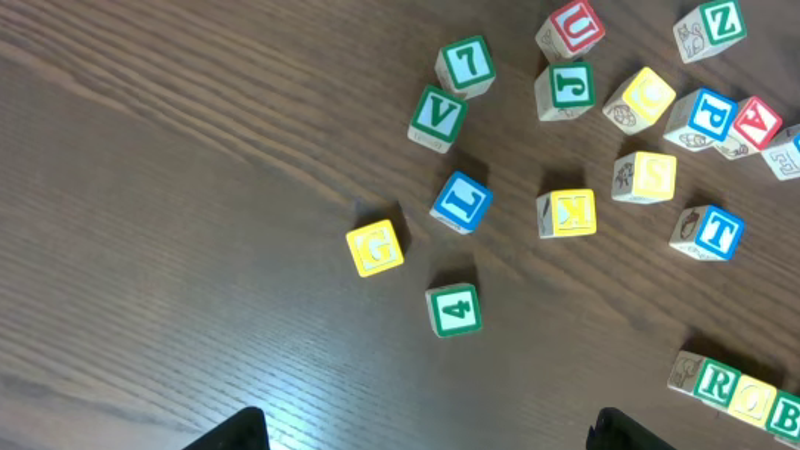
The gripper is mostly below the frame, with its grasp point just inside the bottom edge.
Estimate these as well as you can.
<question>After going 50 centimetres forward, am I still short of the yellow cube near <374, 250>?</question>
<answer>No</answer>
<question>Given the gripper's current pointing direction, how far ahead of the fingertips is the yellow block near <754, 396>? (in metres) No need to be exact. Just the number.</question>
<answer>0.19</answer>
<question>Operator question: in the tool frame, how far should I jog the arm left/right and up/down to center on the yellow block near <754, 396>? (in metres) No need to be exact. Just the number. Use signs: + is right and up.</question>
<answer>0.23, -0.16</answer>
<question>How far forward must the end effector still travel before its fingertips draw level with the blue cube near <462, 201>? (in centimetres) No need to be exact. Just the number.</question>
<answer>23</answer>
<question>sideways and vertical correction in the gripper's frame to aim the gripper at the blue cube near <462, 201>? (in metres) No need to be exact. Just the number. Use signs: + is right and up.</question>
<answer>0.02, -0.03</answer>
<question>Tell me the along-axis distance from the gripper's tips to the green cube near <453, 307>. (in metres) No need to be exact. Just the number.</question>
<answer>0.20</answer>
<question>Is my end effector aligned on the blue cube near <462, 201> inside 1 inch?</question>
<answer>No</answer>
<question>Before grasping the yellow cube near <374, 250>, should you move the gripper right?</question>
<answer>No</answer>
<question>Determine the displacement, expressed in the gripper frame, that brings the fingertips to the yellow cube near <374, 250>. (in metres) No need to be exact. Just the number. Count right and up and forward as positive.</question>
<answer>-0.03, -0.05, 0.21</answer>
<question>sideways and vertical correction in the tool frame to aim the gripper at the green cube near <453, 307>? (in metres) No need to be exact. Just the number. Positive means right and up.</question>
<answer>0.02, -0.09</answer>
